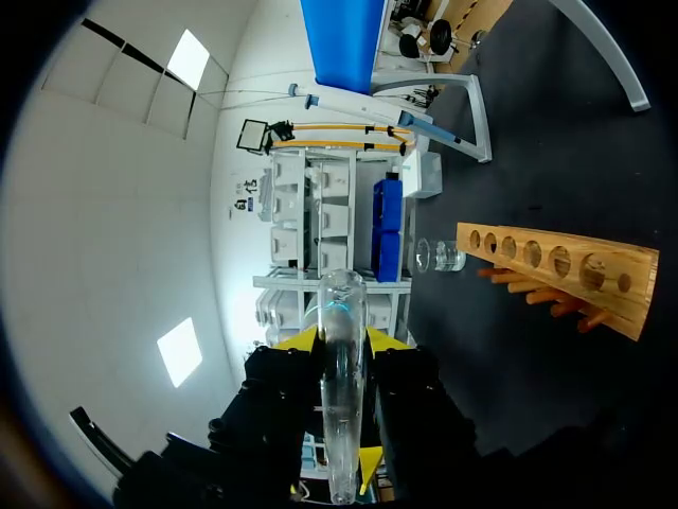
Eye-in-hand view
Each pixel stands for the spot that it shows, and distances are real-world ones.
How long would a straight line from the spot at 433,94 to the spot at 271,331 be? Answer: About 3.08 metres.
If I'm looking through this camera, how far away is the spot at 519,209? Answer: About 0.22 metres.
What is the depth value of the spot at 271,331? Answer: About 2.04 metres.
